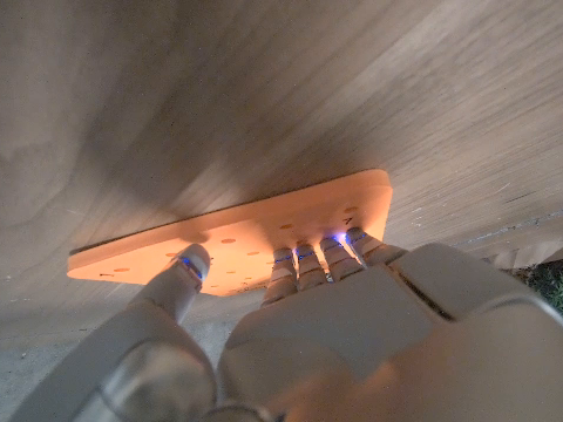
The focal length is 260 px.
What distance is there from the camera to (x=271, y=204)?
0.092m

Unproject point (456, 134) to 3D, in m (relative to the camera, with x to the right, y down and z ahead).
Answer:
(0.052, -0.021, 0.074)

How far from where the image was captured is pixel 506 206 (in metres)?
0.122

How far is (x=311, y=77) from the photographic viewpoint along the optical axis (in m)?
0.056

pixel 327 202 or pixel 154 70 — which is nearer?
pixel 154 70

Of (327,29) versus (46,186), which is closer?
(327,29)

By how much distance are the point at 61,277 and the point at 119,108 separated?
118 millimetres

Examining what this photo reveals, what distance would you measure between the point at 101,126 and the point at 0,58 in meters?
0.016

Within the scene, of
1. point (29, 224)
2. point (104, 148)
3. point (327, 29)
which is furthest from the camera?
point (29, 224)

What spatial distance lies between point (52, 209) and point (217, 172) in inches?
2.10

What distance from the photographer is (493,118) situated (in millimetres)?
70

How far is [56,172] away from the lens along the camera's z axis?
0.074 m

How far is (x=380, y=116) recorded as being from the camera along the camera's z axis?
66 mm

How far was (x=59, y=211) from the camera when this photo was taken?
3.52 inches

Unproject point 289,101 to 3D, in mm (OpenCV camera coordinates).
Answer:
(2, -23, 60)

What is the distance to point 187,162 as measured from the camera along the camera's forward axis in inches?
2.95

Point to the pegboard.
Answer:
(242, 236)

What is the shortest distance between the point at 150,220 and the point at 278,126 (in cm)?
6.1
